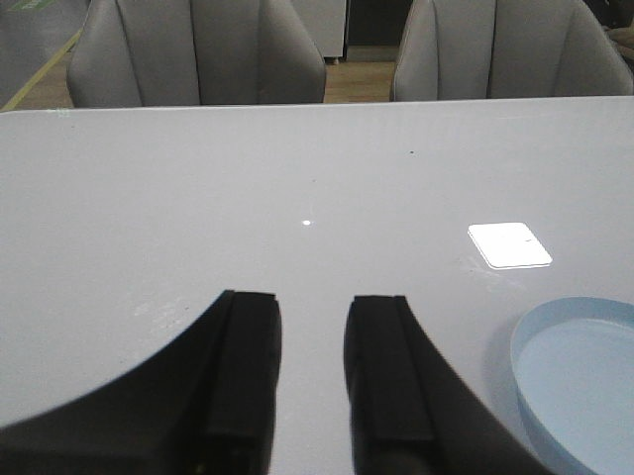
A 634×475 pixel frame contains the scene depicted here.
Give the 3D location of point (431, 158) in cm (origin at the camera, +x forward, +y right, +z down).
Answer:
(68.6, 16.0, -8.0)

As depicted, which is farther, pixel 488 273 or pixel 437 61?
pixel 437 61

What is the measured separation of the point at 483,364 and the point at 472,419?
0.353 m

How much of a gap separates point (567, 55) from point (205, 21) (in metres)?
0.739

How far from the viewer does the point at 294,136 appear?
28.79 inches

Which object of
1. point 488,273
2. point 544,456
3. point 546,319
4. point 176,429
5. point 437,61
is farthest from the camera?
point 437,61

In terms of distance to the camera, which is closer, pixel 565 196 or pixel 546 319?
pixel 546 319

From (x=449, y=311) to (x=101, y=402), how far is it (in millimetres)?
409

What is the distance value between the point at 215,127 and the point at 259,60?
335 mm

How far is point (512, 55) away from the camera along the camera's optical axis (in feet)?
3.343

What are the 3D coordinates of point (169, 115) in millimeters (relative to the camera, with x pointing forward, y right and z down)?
(779, -237, -161)

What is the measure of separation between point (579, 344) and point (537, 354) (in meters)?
0.041

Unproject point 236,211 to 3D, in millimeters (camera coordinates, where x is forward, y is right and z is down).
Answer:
(566, -95, -5)

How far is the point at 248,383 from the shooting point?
84 mm

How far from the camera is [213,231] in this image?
0.535 m

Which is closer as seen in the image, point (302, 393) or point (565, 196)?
point (302, 393)

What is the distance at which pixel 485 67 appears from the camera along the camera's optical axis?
1033 mm

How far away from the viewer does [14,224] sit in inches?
21.01

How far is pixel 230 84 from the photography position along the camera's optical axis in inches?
41.32

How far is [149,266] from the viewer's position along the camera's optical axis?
48.3 cm

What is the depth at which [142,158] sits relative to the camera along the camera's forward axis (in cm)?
66.2

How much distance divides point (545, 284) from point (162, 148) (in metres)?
0.514

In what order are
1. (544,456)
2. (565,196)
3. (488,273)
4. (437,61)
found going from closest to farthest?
(544,456) < (488,273) < (565,196) < (437,61)
